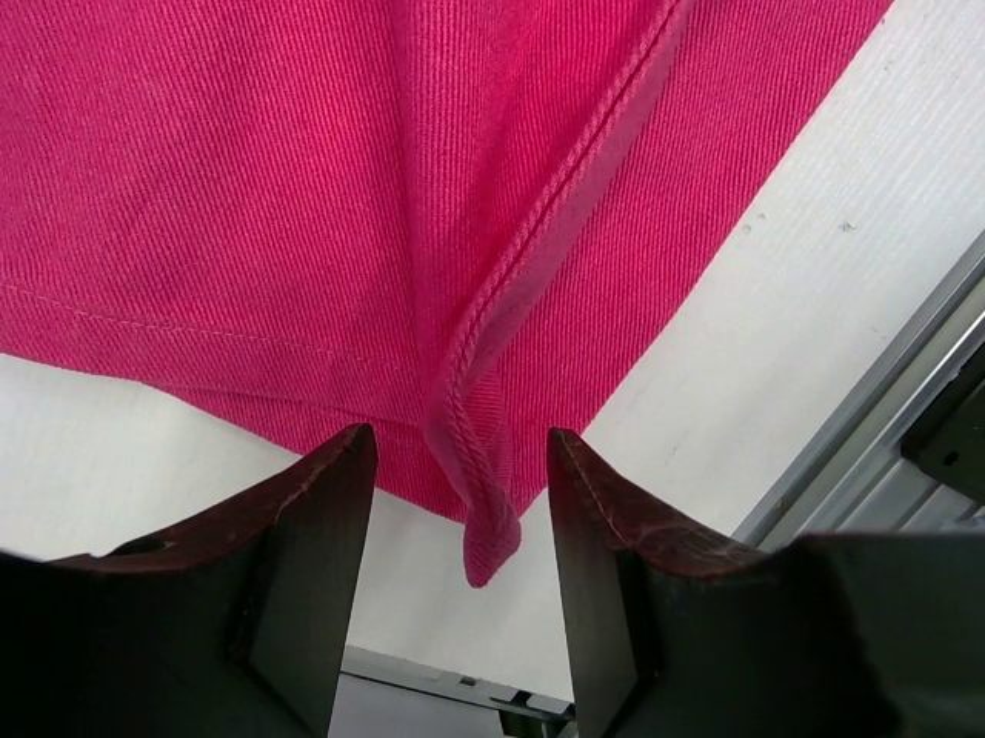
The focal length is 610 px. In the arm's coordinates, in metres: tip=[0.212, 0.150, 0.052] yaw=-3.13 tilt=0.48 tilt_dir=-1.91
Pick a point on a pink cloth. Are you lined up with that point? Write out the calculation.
Pink cloth: pixel (299, 216)
Spot straight below the gripper: (452, 417)
Error right in the image ≈ -0.035 m
Error up in the image ≈ 0.050 m
Image right, in the arm's axes = (cos(yaw), sin(yaw)) = (cos(-3.13), sin(-3.13)) = (-1.000, -0.012)
Image up, in the arm's axes = (-sin(yaw), cos(yaw)) = (0.012, -1.000)
Move = error right × image right + error up × image up = -0.035 × (-1.000, -0.012) + 0.050 × (0.012, -1.000) = (0.036, -0.050) m
Target = tip + move = (0.212, 0.150) + (0.036, -0.050) = (0.248, 0.100) m
Length of the move = √(0.036² + (-0.050)²) = 0.062 m
Lined up (within 0.02 m)? 0.062 ≥ 0.02, so no
